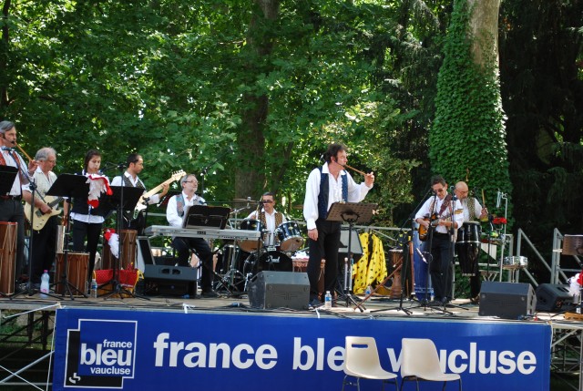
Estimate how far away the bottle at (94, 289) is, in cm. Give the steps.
Edges: (94, 278), (93, 298)
Actual span ≈ 21.3 cm
Apparent span = √((94 − 93)² + (298 − 278)²) = 20 px
Focal length ≈ 1330 px
Distance = focal length × actual span / apparent span = 1330 × 21.3 / 20 = 1416.5 cm
